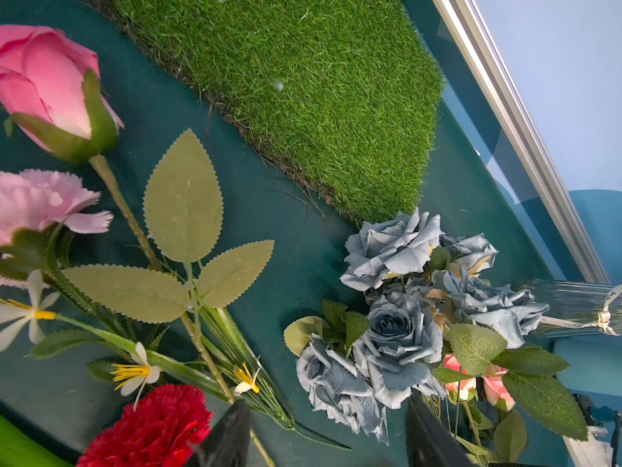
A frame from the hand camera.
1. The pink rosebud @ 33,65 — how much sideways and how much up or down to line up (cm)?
13 centimetres left, then 10 centimetres up
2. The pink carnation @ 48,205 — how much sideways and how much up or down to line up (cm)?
13 centimetres left, then 5 centimetres up
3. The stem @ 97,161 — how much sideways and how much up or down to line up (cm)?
13 centimetres left, then 6 centimetres up
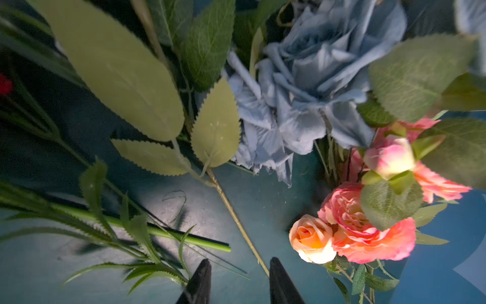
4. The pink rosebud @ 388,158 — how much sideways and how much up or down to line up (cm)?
9 centimetres right, then 4 centimetres up
